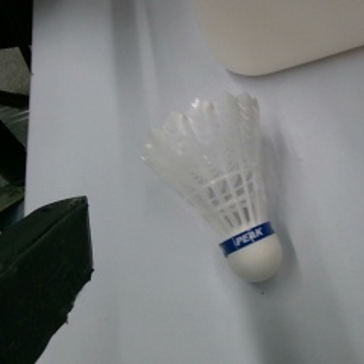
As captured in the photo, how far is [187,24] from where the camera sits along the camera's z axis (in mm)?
250

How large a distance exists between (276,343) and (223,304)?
0.098ft

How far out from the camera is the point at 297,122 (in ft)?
0.61

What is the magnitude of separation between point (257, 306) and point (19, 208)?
0.32 meters

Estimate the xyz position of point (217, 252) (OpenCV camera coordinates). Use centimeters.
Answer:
(1.9, 3.7, 17.0)

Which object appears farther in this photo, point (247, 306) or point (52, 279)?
point (247, 306)

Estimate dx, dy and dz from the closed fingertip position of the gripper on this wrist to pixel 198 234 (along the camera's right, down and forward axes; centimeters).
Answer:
(-1.2, 2.2, 6.7)

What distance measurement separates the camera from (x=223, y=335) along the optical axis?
0.15m

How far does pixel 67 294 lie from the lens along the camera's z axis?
3.09 inches

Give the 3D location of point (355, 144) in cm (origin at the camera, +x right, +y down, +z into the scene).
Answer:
(9.5, -2.0, 17.0)

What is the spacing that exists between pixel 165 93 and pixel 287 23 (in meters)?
0.09

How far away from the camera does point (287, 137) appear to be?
0.18 metres

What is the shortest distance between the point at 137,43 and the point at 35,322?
0.23m

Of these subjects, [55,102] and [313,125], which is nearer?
[313,125]

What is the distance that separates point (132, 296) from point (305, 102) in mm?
147

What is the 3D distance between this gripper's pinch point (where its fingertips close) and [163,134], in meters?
0.06

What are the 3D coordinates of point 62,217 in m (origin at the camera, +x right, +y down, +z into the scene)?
(-0.027, 0.008, 0.079)

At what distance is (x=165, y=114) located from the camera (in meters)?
0.22

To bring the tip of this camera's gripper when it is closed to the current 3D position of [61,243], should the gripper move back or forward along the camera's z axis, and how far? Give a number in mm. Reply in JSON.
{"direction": "back", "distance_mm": 34}

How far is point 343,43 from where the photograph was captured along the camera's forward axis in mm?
173

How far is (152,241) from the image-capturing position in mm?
185

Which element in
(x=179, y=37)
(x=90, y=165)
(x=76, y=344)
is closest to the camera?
(x=76, y=344)

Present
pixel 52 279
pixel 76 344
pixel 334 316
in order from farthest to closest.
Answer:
pixel 76 344 → pixel 334 316 → pixel 52 279

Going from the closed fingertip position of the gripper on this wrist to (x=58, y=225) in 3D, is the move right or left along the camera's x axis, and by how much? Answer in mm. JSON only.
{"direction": "left", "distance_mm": 48}

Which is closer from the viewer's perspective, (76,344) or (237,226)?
(237,226)

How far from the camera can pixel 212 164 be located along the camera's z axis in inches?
5.87
